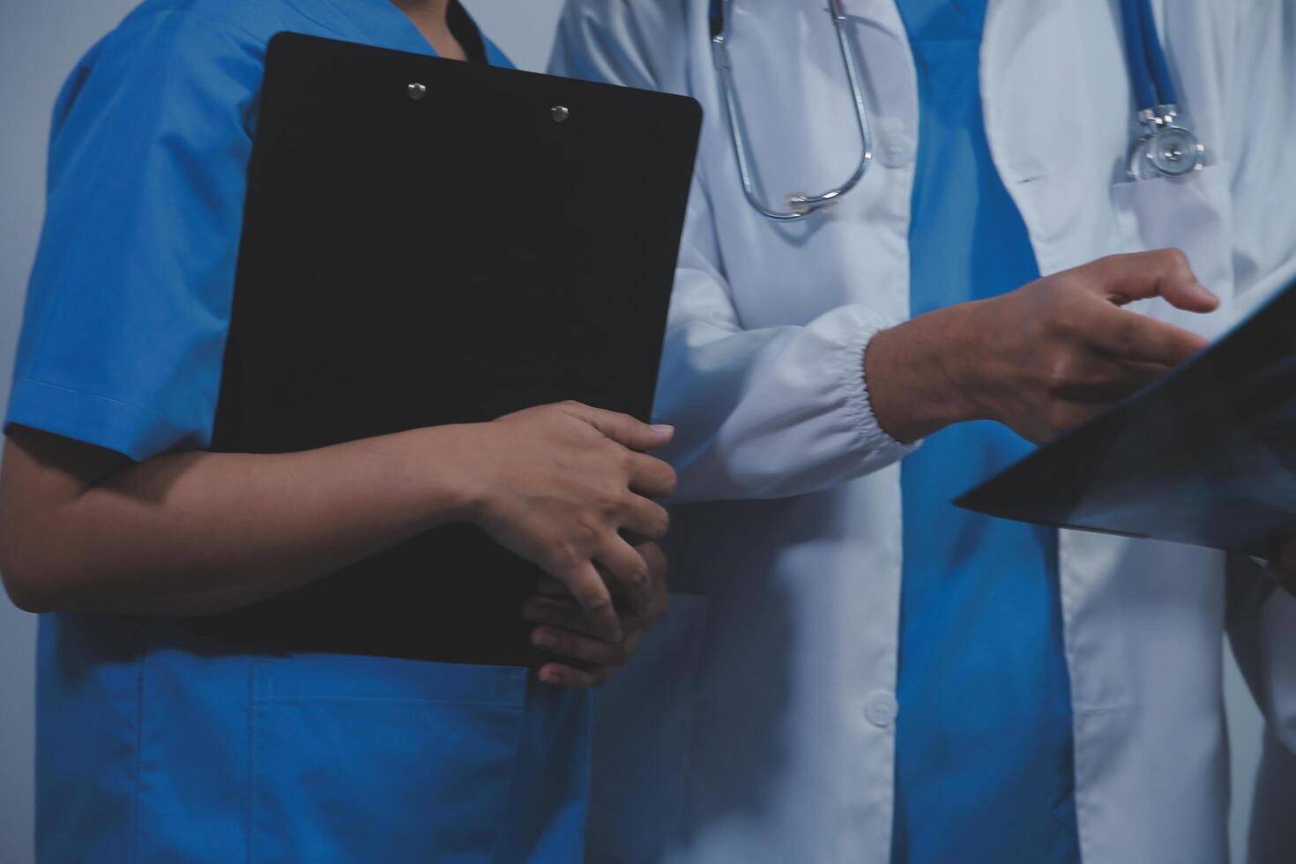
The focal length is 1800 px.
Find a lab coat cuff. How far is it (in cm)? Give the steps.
Location: (860, 394)
Opposite edges: (860, 309), (880, 461)
Span in the image = sqrt((880 - 860)**2 + (461 - 309)**2) = 153 px
True span ~ 8.5 cm
Depth = focal length * true span / span in the image = 1800 * 8.5 / 153 = 100.0 cm
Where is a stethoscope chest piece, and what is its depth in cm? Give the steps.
Location: (1165, 148)
Opposite edges: (1129, 163), (1196, 137)
Span in the image = sqrt((1196 - 1129)**2 + (163 - 137)**2) = 72 px
True span ~ 4.3 cm
Depth = focal length * true span / span in the image = 1800 * 4.3 / 72 = 107.5 cm
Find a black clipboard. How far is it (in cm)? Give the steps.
Location: (438, 298)
Opposite edges: (345, 651), (501, 70)
Span in the image = sqrt((501 - 345)**2 + (651 - 70)**2) = 602 px
True span ~ 29.7 cm
Depth = focal length * true span / span in the image = 1800 * 29.7 / 602 = 88.8 cm
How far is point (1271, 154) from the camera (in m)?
1.108
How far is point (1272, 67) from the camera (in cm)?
111.6
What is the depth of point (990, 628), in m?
1.040
